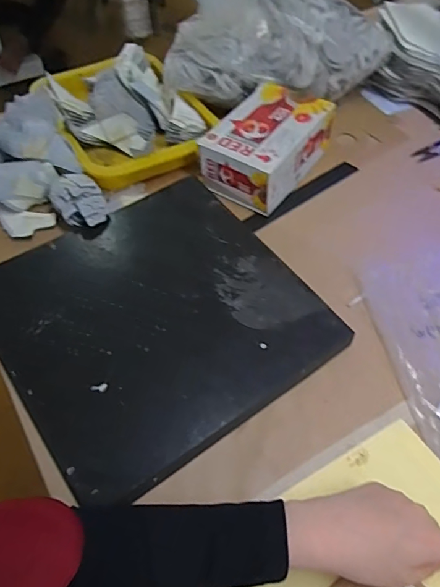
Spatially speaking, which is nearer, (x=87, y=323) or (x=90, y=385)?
(x=90, y=385)

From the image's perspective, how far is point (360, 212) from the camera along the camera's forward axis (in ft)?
2.011

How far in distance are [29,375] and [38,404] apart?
0.102 feet

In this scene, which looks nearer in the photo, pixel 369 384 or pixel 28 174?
pixel 369 384

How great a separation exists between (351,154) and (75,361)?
0.474m

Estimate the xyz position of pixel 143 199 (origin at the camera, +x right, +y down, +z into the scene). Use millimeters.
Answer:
(-93, -112, 586)

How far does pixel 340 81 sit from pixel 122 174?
1.106ft

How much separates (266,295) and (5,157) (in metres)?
0.362

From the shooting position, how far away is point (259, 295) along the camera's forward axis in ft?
1.644

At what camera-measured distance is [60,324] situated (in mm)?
475

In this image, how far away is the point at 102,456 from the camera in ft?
1.297

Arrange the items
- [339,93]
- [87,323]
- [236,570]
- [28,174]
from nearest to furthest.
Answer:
[236,570] → [87,323] → [28,174] → [339,93]

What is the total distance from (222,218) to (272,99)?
0.586 feet

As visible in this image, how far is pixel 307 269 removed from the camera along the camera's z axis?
1.773 feet

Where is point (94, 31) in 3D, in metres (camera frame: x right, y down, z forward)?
(-0.542, -1.115, 2.146)

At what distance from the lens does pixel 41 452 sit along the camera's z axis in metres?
0.403

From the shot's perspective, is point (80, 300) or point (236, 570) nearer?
point (236, 570)

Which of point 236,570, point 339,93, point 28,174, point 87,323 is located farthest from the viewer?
point 339,93

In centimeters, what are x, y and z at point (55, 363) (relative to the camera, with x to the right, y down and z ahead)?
(-15.9, 6.9, 44.7)

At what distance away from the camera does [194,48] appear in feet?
2.178

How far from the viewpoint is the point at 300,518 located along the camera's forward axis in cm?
32.1

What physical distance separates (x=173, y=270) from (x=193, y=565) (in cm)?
29.7

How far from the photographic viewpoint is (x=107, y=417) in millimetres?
417
